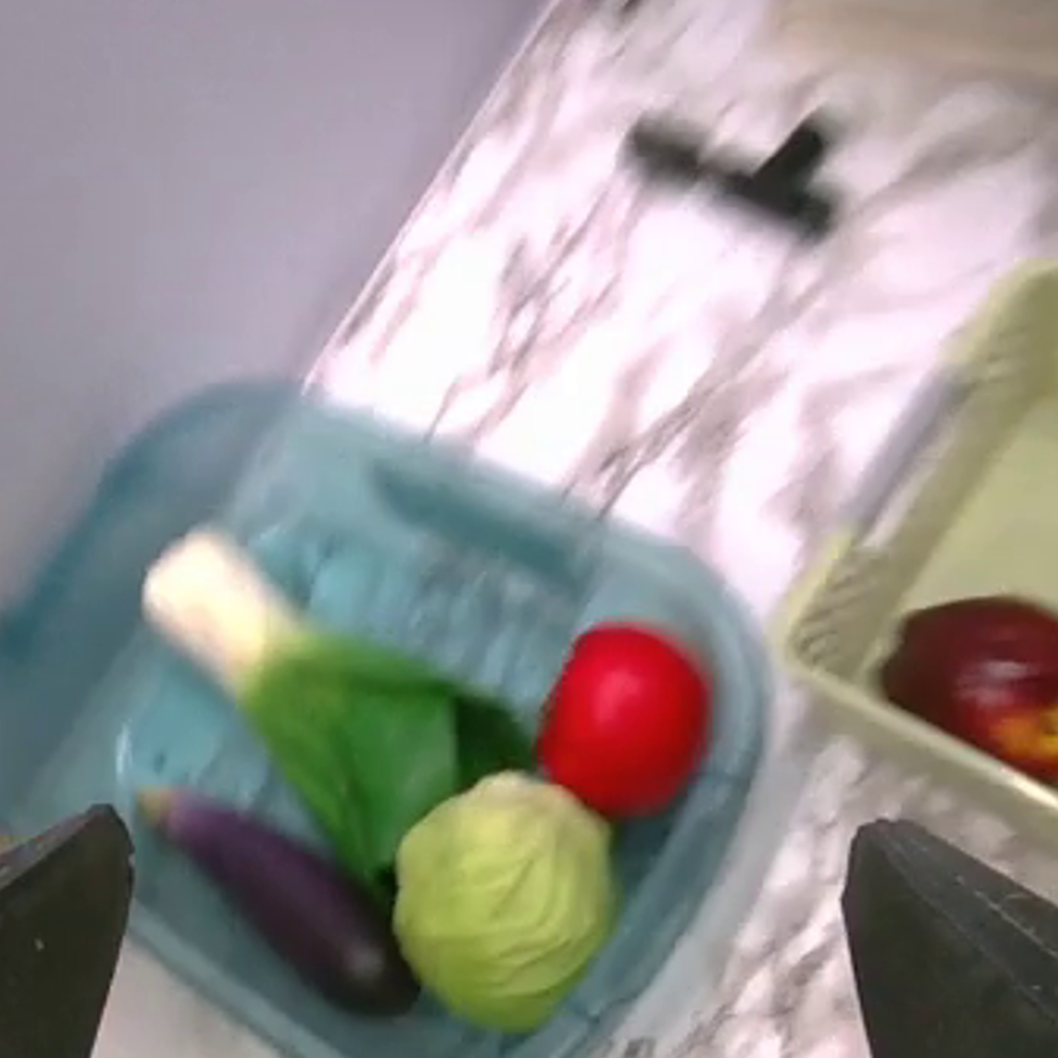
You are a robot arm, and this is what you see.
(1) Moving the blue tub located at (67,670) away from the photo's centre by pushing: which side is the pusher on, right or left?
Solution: right
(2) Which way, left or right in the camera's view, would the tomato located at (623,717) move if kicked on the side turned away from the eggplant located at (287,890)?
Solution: left
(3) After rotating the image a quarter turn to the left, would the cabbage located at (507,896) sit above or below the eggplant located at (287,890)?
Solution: above
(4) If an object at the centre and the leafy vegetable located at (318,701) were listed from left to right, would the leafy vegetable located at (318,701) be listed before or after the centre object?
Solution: before
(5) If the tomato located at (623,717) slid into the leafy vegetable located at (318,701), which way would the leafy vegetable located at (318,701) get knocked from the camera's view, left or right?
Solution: left
